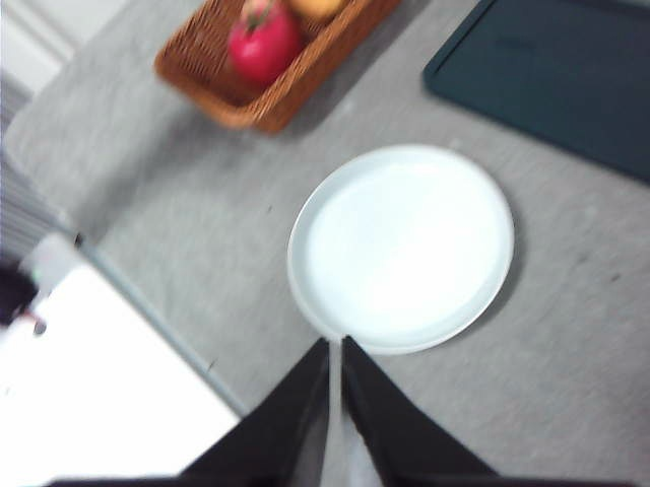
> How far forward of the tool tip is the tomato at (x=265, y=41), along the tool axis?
Still 39.1 cm.
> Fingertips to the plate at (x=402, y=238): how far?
It's 27.4 cm.
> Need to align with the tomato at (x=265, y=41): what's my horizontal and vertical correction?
About 6.7 cm left and 9.3 cm up.
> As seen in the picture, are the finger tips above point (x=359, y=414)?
Yes.
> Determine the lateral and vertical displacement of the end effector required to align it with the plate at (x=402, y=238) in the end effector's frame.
The gripper should go 5.9 cm right and 6.6 cm down.
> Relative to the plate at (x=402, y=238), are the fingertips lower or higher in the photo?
The fingertips are lower in the photo.
